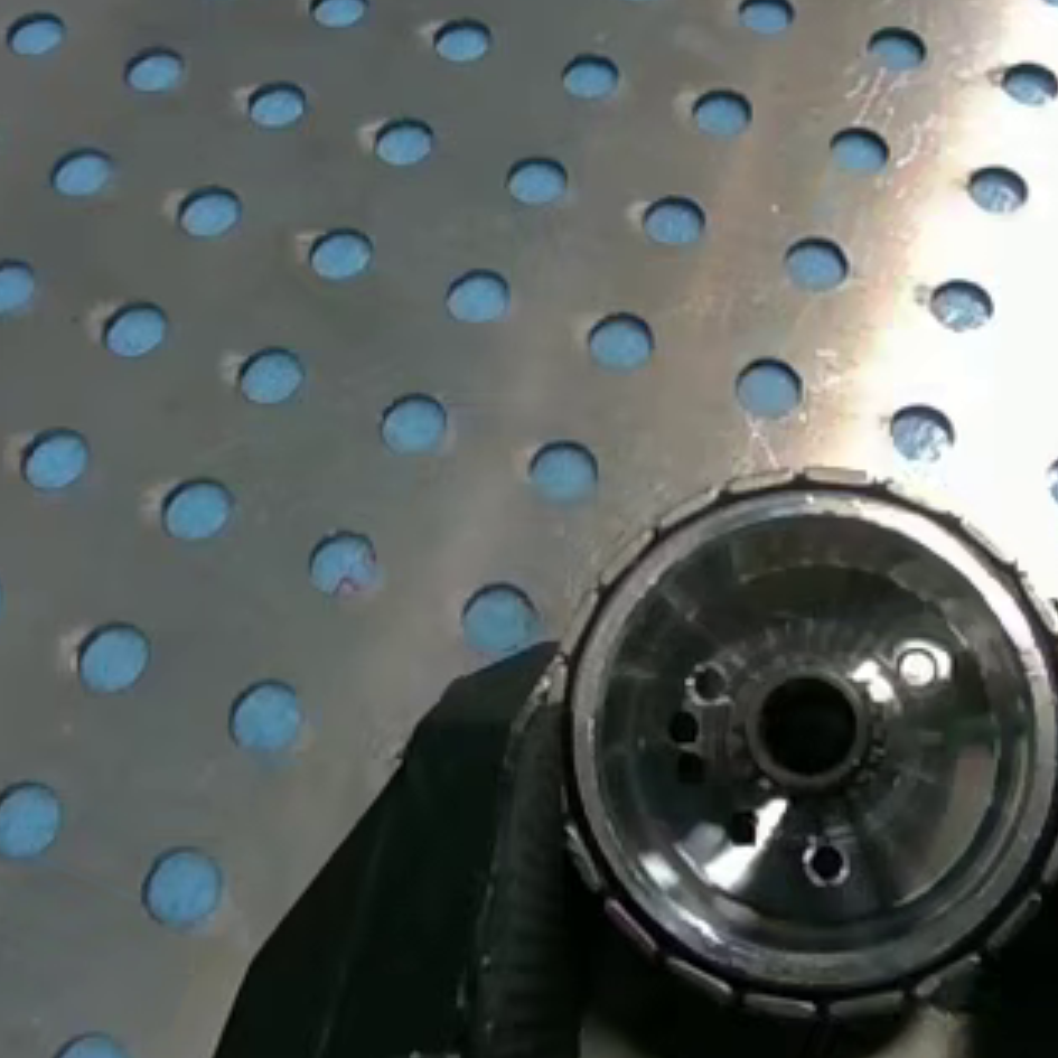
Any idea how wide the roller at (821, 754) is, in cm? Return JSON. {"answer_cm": 3.9}
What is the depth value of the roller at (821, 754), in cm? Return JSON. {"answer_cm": 9.7}
